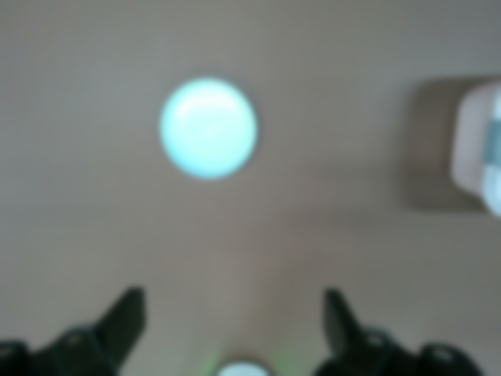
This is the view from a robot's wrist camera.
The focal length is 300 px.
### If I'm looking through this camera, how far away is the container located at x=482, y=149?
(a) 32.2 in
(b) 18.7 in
(b) 18.7 in

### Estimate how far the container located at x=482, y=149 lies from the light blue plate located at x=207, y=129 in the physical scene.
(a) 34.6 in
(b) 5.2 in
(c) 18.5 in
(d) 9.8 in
(c) 18.5 in

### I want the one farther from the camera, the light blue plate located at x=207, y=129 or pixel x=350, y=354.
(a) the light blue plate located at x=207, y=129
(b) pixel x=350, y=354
(a) the light blue plate located at x=207, y=129

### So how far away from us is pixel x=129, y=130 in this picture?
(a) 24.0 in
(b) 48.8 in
(a) 24.0 in

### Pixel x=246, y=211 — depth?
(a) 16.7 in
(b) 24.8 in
(b) 24.8 in

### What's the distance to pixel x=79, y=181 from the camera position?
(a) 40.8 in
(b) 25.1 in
(b) 25.1 in

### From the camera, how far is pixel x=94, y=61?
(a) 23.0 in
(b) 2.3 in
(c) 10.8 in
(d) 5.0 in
(a) 23.0 in

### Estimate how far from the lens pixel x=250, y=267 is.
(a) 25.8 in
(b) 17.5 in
(a) 25.8 in

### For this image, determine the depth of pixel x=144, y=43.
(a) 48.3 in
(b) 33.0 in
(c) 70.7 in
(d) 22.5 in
(d) 22.5 in

